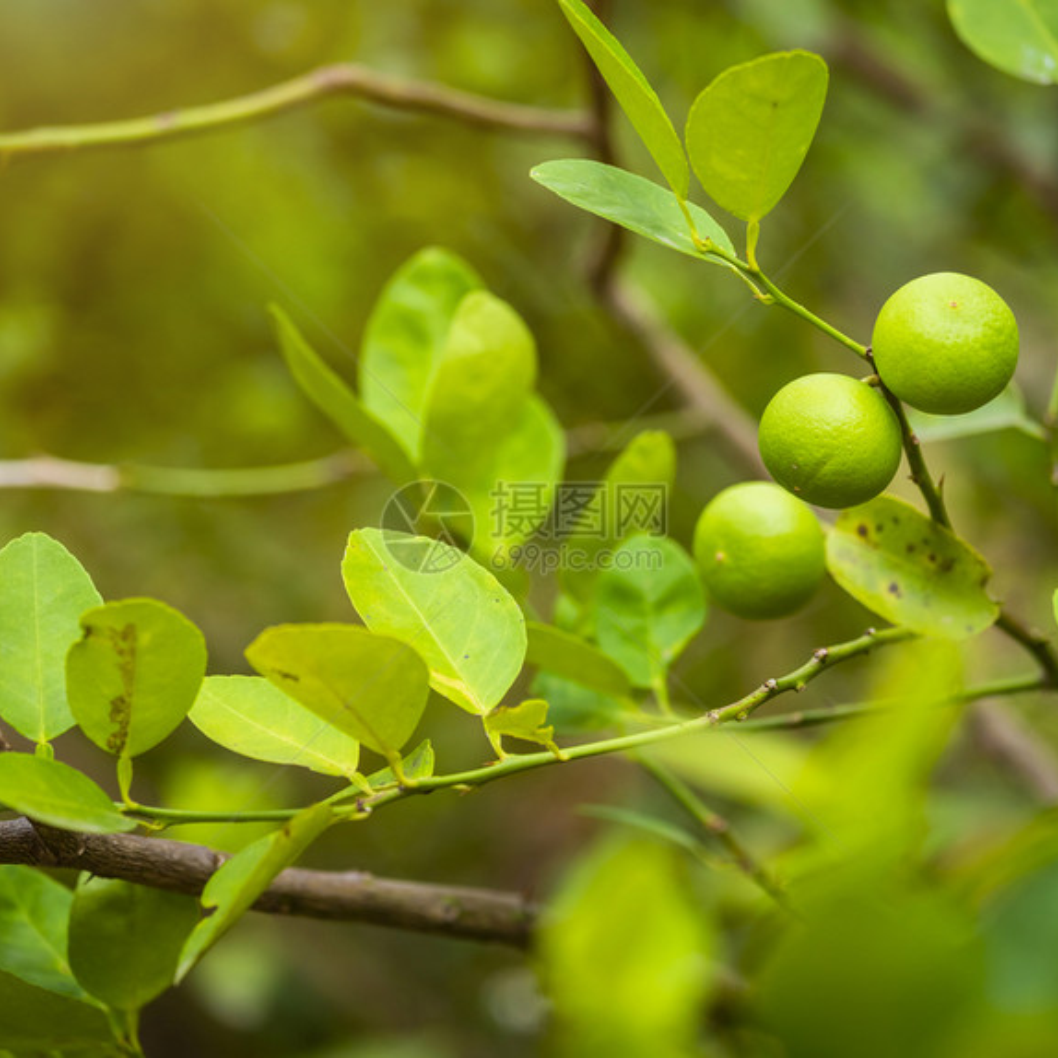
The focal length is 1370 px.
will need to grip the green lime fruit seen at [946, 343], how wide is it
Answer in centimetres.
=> 3.5 centimetres
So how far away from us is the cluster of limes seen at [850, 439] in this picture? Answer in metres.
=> 0.323 metres
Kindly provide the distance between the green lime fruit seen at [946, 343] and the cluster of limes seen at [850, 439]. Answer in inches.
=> 1.2 inches
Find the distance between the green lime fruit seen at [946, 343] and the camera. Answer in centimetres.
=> 31.7 centimetres
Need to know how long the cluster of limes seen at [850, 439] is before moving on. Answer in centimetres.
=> 9.8 centimetres
